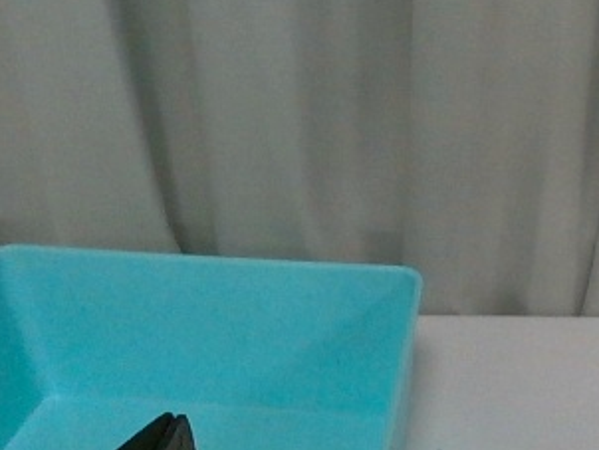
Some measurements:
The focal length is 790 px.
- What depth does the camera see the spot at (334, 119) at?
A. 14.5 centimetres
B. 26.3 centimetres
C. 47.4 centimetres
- C
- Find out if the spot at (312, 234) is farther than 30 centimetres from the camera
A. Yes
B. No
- A
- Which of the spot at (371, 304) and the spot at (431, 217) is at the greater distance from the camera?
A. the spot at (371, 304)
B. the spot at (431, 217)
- B
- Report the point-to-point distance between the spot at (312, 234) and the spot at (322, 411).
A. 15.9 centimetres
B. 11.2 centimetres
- B
